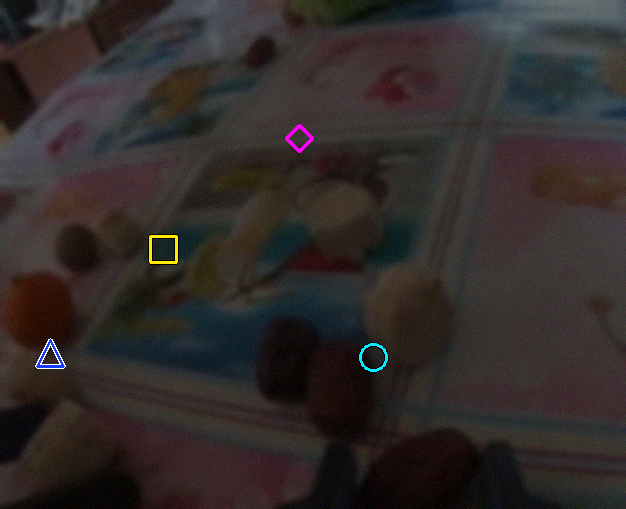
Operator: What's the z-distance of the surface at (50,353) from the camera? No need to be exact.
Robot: Maybe 8 in.
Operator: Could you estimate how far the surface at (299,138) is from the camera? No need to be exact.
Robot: I'd say 10 in.
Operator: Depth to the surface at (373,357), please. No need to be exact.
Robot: Roughly 6 in from the viewpoint.
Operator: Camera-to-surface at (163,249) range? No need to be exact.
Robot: 9 in, roughly.
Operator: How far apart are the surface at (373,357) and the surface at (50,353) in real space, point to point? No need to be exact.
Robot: My estimate is 6 in.
